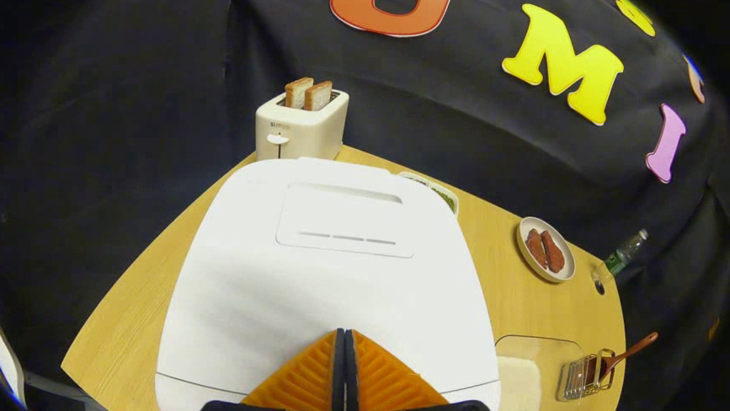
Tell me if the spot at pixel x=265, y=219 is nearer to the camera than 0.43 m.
Yes.
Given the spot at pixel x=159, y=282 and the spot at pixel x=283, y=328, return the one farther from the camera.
spot at pixel x=159, y=282
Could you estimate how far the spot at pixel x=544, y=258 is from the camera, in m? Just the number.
0.482
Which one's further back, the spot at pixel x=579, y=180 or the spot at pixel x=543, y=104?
spot at pixel x=579, y=180
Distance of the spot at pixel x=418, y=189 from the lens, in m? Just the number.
0.257
